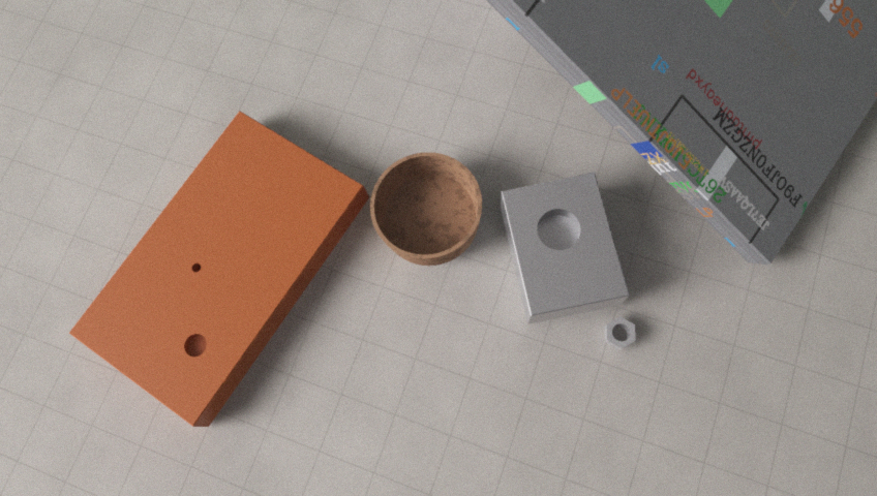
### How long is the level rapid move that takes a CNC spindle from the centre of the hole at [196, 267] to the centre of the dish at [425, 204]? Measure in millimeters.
about 115 mm

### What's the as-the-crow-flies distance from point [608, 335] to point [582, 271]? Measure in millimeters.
about 34 mm

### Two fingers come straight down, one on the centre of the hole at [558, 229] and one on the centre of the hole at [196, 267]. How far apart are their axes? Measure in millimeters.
about 174 mm

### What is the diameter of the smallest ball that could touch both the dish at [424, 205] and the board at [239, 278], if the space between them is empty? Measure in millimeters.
about 7 mm

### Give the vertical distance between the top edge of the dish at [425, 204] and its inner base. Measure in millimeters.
about 20 mm

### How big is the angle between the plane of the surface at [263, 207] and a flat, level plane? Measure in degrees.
about 0 deg

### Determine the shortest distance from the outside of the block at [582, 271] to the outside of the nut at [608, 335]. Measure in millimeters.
about 6 mm

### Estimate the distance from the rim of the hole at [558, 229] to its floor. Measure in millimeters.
about 9 mm

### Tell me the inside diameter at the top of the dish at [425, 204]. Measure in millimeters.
about 50 mm

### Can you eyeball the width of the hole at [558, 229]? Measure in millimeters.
about 20 mm

